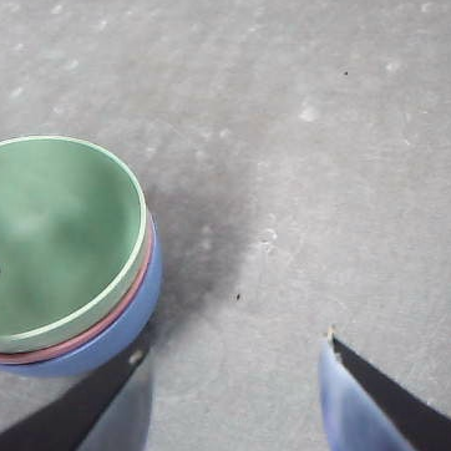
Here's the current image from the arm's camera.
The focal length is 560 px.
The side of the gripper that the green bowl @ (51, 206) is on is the left.
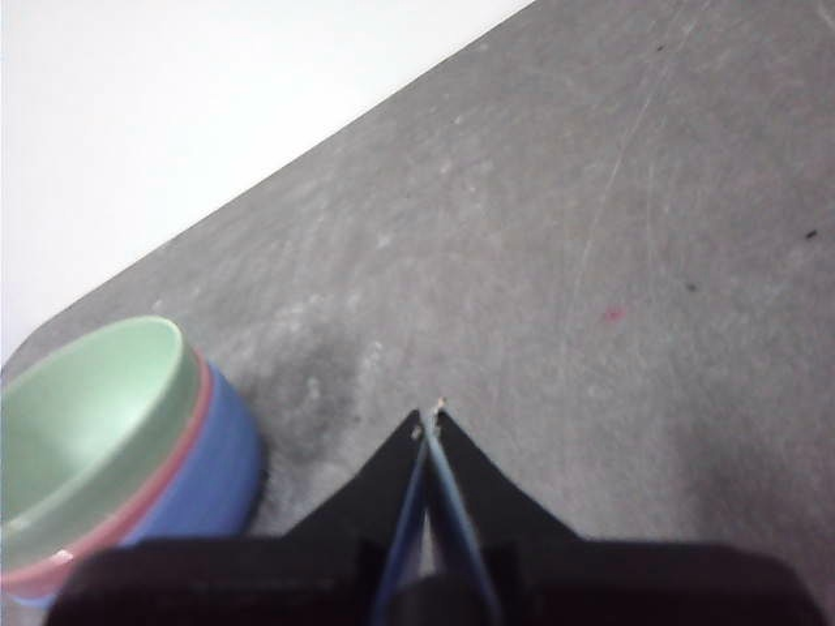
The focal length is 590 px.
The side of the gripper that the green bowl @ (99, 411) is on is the left.
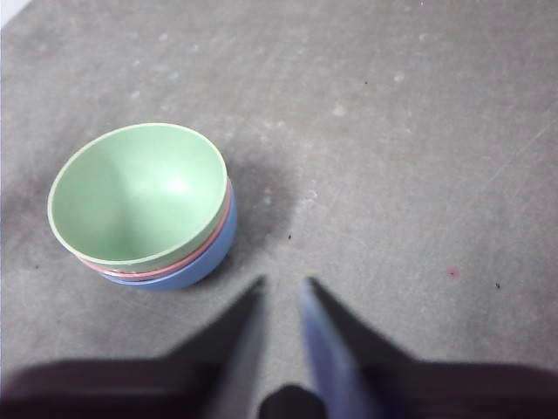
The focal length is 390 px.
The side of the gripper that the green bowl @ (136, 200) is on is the left.
